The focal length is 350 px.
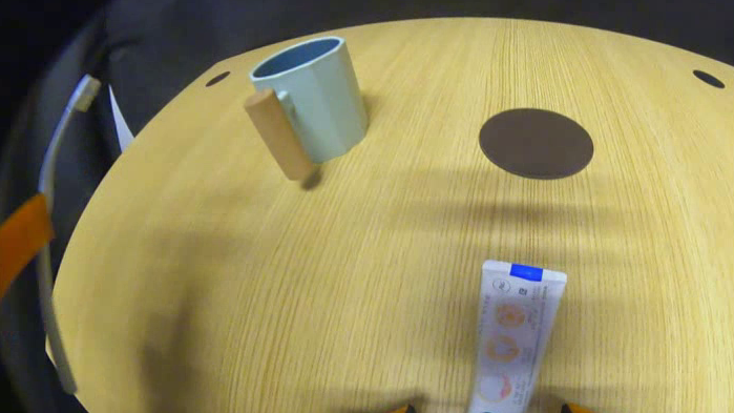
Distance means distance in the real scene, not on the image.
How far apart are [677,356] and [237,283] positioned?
0.277 m

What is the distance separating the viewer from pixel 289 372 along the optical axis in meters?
0.165

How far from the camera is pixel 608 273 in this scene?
145mm

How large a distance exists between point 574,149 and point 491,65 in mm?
179

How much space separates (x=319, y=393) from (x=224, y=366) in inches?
2.90

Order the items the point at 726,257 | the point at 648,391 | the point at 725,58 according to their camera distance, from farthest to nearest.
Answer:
1. the point at 725,58
2. the point at 726,257
3. the point at 648,391

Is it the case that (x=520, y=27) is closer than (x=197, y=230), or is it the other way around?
(x=197, y=230)

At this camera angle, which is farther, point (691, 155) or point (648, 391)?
point (691, 155)

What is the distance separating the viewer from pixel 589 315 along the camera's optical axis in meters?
0.134

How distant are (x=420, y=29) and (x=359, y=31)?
4.86 inches

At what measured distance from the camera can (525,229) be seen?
18.0 cm

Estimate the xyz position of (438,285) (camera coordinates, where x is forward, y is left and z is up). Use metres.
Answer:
(0.173, -0.038, -0.048)

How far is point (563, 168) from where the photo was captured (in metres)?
0.204

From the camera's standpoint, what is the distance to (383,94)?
329 millimetres

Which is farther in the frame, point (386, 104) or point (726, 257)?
point (386, 104)

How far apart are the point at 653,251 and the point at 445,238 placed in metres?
0.130

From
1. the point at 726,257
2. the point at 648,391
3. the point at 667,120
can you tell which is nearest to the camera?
the point at 648,391

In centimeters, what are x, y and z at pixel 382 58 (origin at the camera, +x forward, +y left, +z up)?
(40.3, -0.4, 21.9)

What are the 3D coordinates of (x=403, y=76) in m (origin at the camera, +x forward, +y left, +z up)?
(0.349, -0.029, 0.164)

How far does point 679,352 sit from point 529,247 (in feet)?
0.370

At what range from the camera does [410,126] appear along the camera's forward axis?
276mm

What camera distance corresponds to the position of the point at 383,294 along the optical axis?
0.179 meters

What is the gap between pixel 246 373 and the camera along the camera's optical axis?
0.564 ft
